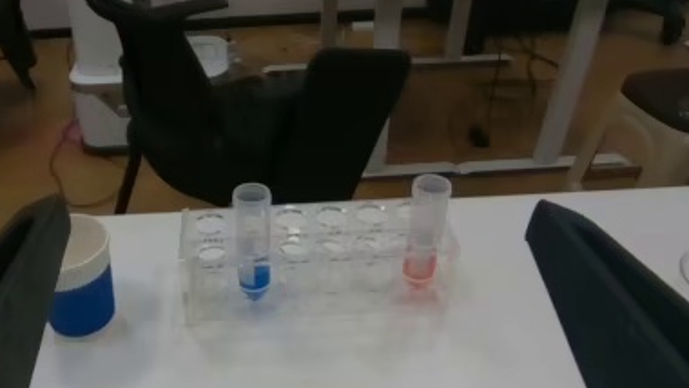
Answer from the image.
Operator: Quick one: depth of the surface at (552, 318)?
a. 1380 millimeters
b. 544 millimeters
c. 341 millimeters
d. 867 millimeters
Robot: b
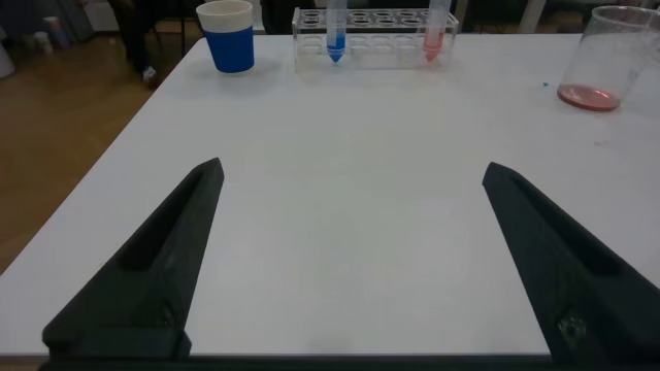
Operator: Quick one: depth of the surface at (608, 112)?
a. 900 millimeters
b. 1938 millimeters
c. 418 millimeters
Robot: c
